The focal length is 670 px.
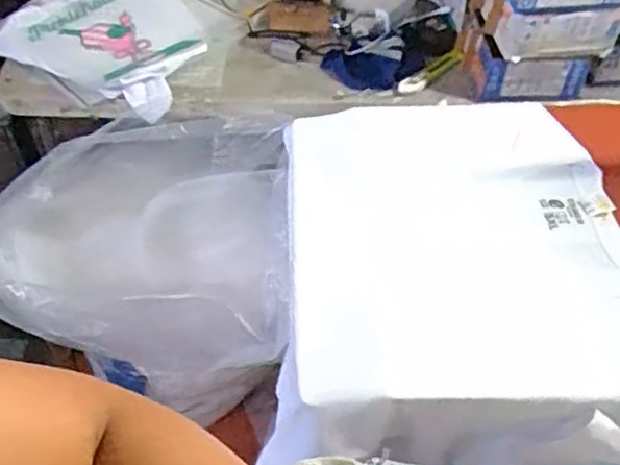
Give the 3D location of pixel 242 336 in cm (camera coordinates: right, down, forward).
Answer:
(-10.5, 16.0, 102.7)

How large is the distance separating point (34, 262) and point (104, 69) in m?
0.354

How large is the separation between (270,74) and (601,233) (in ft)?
2.114

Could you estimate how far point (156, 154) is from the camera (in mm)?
1113

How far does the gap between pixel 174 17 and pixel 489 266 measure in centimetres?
82.6

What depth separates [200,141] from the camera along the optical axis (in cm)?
109.7

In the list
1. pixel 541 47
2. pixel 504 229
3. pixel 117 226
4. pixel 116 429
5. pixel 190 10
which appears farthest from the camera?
pixel 190 10

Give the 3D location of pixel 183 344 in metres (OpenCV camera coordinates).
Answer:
(-0.201, 0.179, 1.060)

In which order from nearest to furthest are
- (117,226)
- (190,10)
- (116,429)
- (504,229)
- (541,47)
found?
(116,429) < (504,229) < (541,47) < (117,226) < (190,10)

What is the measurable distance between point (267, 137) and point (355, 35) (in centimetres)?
27.2

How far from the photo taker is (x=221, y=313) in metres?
1.018

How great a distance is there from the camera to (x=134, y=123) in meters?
1.081

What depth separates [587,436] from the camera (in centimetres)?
58.4

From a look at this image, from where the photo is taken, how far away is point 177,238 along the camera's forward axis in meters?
1.133

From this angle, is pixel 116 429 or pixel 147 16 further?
pixel 147 16

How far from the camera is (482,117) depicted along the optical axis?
837mm

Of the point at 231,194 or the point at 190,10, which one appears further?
the point at 190,10

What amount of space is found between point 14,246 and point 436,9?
84.5 centimetres

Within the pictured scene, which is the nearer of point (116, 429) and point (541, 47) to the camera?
point (116, 429)

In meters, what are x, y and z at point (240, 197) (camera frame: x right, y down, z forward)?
(-0.115, -0.057, 1.103)

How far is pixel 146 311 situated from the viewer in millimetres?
1029

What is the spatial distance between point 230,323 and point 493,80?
0.558m

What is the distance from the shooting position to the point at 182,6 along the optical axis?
129.6cm
